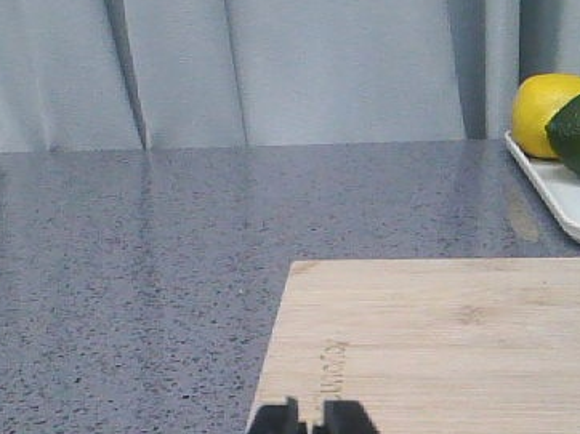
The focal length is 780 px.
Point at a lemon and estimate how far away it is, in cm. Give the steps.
Location: (543, 92)
Edges: (524, 149), (561, 74)
Size in pixels = √((561 − 524)² + (149 − 74)²) = 84 px
True size ≈ 5.9 cm
Distance from the camera = focal length × true size / size in pixels = 780 × 5.9 / 84 = 54.8 cm
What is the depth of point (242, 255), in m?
0.45
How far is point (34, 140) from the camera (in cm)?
68.7
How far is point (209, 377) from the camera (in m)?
0.32
